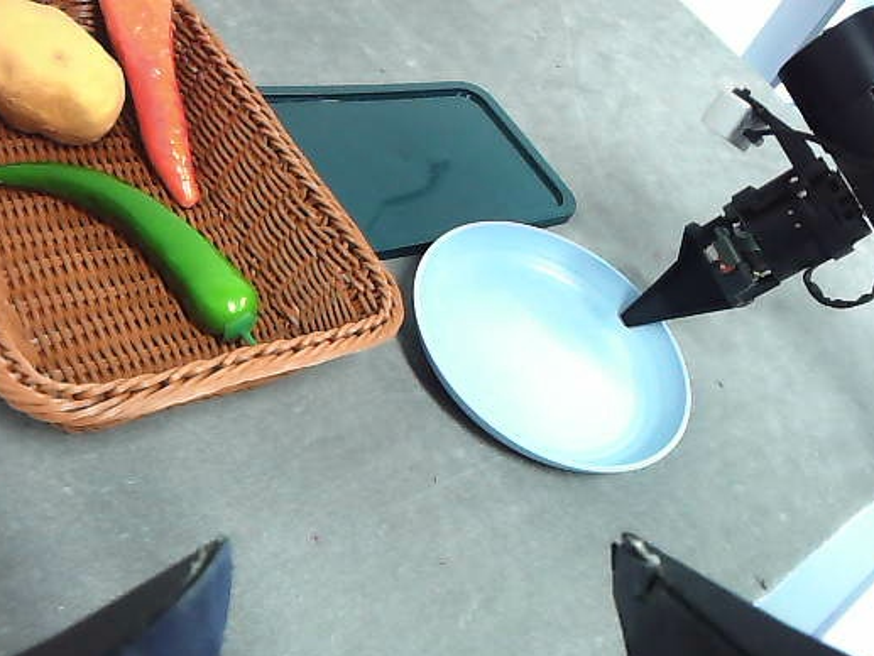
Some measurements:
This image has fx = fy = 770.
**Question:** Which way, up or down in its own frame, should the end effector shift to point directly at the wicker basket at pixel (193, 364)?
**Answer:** Down.

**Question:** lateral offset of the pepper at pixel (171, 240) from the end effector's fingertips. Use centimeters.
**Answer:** 12.8 cm left.

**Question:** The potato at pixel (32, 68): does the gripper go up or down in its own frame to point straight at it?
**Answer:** Up.

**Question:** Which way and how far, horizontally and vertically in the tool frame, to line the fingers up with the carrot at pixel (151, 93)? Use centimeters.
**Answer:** 15.4 cm left and 8.4 cm up.

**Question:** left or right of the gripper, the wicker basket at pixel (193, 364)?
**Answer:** Left.

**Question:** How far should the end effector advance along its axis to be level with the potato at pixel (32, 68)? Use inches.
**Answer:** 12.4 in.

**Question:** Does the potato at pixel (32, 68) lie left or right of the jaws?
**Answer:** Left.

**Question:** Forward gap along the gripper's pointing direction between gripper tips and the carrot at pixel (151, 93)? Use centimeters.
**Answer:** 36.0 cm.

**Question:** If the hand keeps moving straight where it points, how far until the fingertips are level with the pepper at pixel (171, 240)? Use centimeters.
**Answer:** 28.6 cm.

